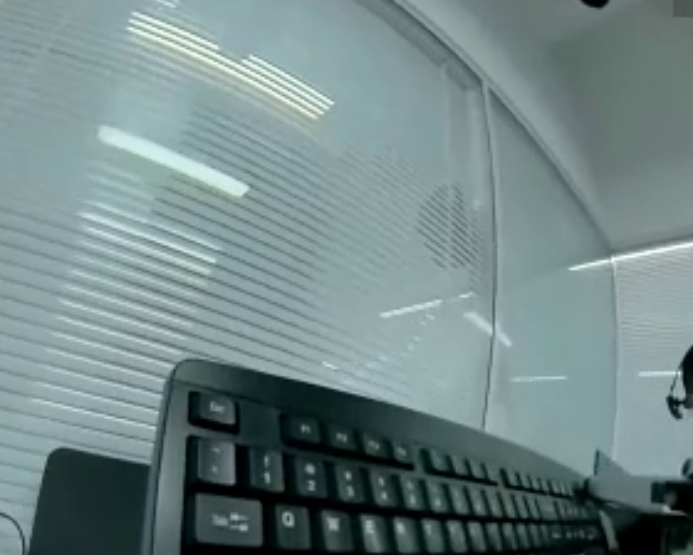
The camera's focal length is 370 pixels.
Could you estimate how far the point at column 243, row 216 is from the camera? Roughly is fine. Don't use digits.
fifty-six centimetres

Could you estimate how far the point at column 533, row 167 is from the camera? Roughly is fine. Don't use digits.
one hundred forty-three centimetres

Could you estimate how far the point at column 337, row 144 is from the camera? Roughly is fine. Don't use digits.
seventy-six centimetres

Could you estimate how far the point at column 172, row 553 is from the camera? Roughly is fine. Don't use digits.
seven centimetres

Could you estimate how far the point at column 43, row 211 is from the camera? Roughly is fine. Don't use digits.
thirty-seven centimetres

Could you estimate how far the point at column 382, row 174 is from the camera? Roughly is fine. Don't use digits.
eighty-two centimetres

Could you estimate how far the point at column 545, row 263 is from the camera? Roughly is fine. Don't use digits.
one hundred twenty-seven centimetres

